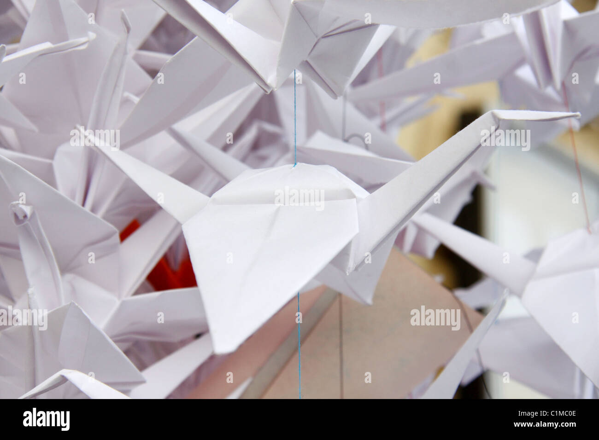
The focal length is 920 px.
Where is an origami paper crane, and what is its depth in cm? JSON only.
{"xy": [291, 226], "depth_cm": 27.6}
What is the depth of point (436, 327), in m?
0.386
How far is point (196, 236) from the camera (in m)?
0.278
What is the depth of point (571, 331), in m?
0.333
